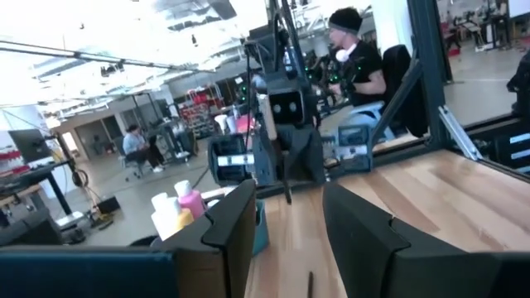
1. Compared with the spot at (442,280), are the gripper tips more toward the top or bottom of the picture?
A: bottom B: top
B
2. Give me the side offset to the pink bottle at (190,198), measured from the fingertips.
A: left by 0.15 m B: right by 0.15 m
A
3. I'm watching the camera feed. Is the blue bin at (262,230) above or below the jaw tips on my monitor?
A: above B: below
B
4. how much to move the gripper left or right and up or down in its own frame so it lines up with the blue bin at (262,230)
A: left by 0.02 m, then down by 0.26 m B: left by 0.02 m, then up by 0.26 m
A
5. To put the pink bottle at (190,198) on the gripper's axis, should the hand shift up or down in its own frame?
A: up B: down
B
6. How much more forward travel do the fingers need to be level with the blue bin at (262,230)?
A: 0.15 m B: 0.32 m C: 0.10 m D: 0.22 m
B
